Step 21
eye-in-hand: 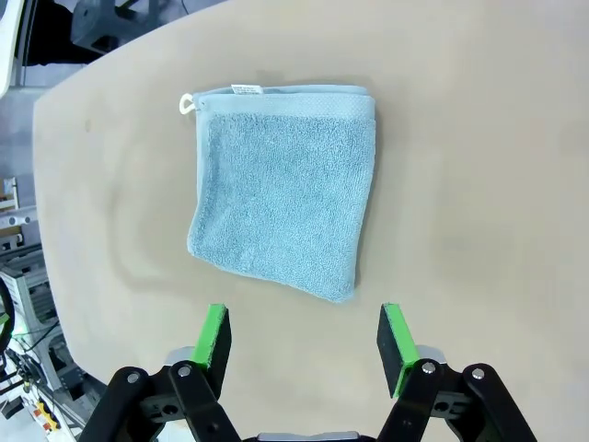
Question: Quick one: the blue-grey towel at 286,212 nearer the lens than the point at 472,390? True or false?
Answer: False.

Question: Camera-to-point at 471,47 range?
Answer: 21.9 centimeters from the camera.

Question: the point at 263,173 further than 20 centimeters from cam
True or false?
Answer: True.

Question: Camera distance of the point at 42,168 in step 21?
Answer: Approximately 51.8 centimeters.

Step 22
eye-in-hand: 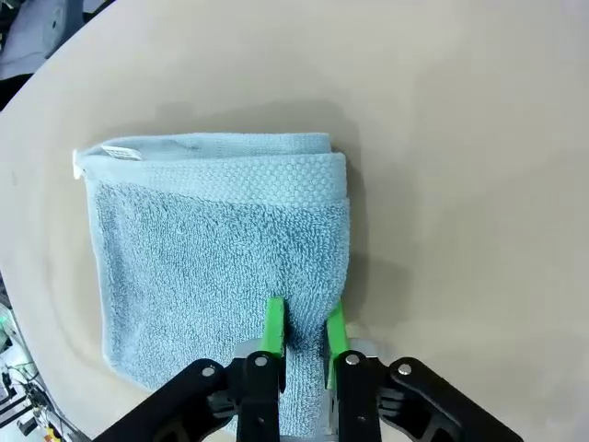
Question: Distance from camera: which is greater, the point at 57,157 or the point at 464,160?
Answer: It's the point at 57,157.

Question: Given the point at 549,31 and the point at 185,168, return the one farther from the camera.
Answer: The point at 185,168 lies farther out.

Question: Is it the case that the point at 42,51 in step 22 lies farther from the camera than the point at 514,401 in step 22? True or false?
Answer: True.

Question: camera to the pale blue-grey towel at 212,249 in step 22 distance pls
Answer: Close to 15.3 centimeters.

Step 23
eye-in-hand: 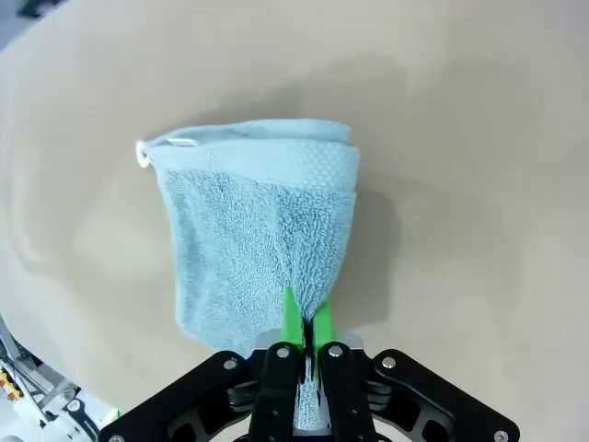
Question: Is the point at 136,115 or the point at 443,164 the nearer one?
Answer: Closer: the point at 443,164

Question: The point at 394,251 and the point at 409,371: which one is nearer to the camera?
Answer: The point at 409,371 is the nearer one.

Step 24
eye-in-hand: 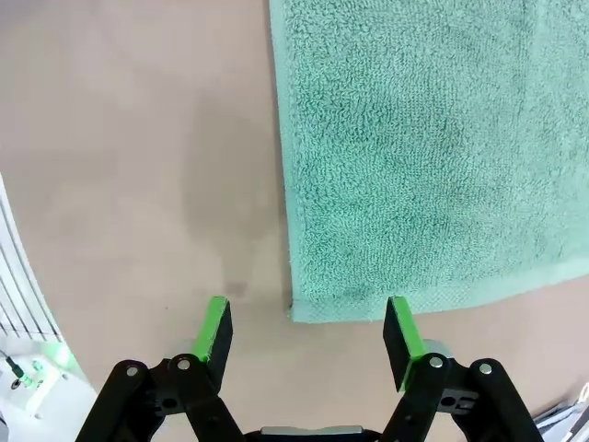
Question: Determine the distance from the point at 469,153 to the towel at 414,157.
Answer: Just about 2.9 centimeters.

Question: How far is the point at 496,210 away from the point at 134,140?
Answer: Close to 17.5 centimeters.

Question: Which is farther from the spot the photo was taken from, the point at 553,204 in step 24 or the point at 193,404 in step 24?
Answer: The more distant is the point at 553,204 in step 24.

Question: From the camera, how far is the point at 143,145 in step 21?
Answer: Somewhere near 38.1 centimeters.

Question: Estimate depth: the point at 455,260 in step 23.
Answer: I'd say 20.6 centimeters.

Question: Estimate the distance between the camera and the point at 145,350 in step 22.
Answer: Somewhere near 20.0 centimeters.

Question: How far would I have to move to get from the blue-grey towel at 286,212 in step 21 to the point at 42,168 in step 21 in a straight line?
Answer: ~54.2 centimeters

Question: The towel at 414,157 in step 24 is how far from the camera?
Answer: Roughly 13.7 centimeters.

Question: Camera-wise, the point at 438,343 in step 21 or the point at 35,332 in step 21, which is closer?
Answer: It looks like the point at 438,343 in step 21 is nearer.

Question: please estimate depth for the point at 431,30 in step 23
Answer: The point at 431,30 in step 23 sits about 16.3 centimeters away.

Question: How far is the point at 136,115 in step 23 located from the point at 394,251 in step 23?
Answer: Around 23.1 centimeters, point to point.

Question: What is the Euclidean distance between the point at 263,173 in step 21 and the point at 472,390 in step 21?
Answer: Around 27.1 centimeters, point to point.

